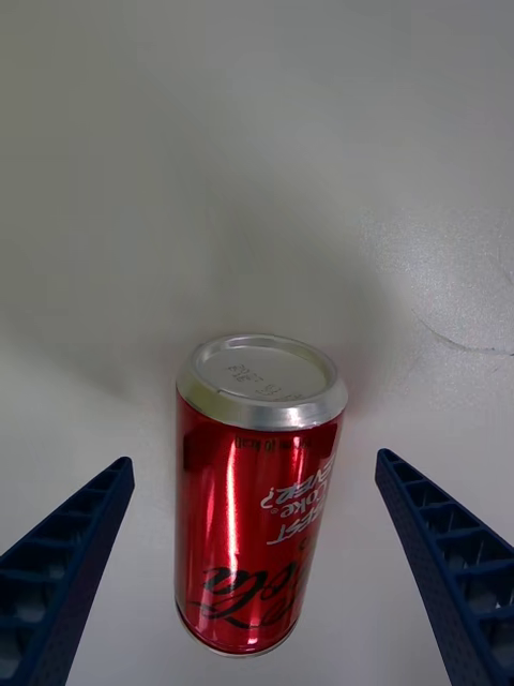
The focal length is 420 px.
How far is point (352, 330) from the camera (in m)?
0.144
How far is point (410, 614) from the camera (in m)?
0.198
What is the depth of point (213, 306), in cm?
14.7
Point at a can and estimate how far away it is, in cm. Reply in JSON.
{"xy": [257, 504], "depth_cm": 11.4}
